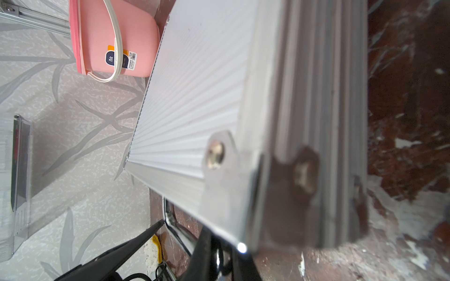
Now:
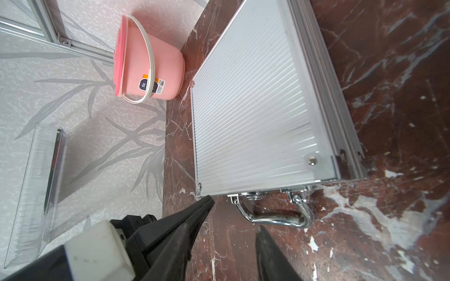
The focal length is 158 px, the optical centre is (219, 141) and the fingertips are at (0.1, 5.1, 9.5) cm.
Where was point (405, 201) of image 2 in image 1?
[421, 179]
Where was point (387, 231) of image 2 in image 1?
[394, 218]
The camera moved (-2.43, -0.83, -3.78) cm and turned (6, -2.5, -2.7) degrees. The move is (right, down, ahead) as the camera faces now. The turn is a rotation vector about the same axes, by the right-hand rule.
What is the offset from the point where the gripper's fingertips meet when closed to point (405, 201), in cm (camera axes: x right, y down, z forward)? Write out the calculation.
Match in image 1: (421, 179)
Lens distortion: small
Without the rotation = (421, 179) rotated by (-6, 2.5, 2.7) degrees = (446, 211)
Shift in x = 446 - 405 = 41 px
Pixels from centre = 446 - 219 = 227 px
Depth = (focal length * move right - pixels from centre * move ahead) / shift = (158 * (-2.43) - 227 * (-3.78)) / 41 = (-383.94 - (-858.06)) / 41 = 474.12 / 41 = 11.6 cm
Right of the camera: about 13.7 cm
Down from the camera: about 4.1 cm
From the fingertips = (right, down, depth) - fingertips = (13.7, 4.1, 11.6) - (0.1, 5.1, 9.5) = (13.6, -1.0, 2.1) cm
Between the fingers? no
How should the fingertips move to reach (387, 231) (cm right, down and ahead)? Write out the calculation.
Match in image 1: (394, 218)
Lens distortion: small
Without the rotation = (394, 218) rotated by (-6, 2.5, 2.7) degrees = (418, 254)
Shift in x = 418 - 387 = 31 px
Pixels from centre = 418 - 219 = 199 px
Depth = (focal length * move right - pixels from centre * move ahead) / shift = (158 * (-2.43) - 199 * (-3.78)) / 31 = (-383.94 - (-752.22)) / 31 = 368.28 / 31 = 11.9 cm
Right of the camera: about 12.7 cm
Down from the camera: about 6.4 cm
From the fingertips = (right, down, depth) - fingertips = (12.7, 6.4, 11.9) - (0.1, 5.1, 9.5) = (12.6, 1.3, 2.4) cm
Between the fingers? no
